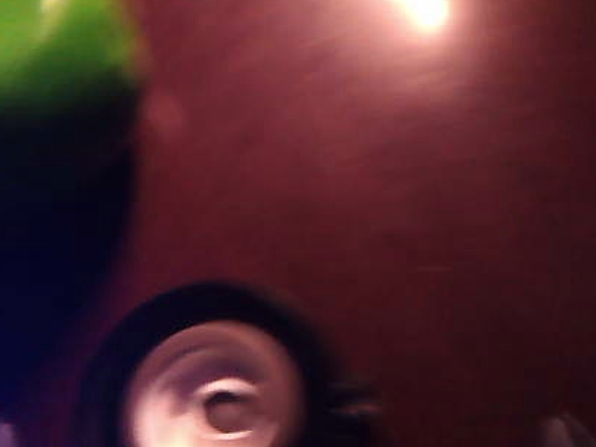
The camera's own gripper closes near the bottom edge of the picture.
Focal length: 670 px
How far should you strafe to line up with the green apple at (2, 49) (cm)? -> 7.7 cm to the left.
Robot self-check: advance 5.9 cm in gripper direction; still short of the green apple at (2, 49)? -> Yes.
